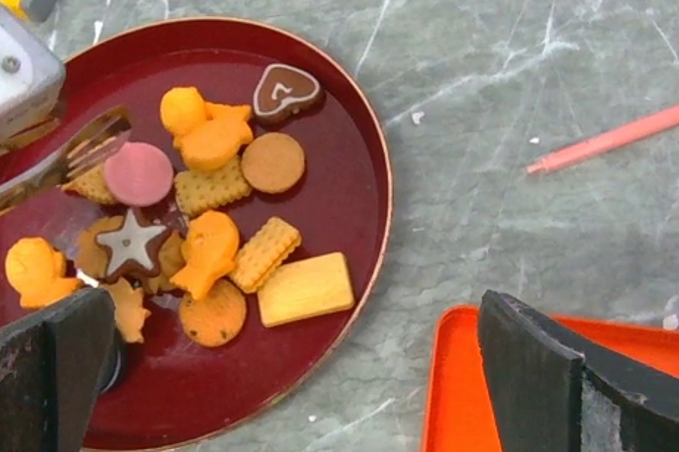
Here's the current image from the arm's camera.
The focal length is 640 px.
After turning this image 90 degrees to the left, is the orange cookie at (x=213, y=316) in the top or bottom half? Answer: bottom
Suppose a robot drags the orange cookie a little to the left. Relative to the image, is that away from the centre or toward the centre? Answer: away from the centre
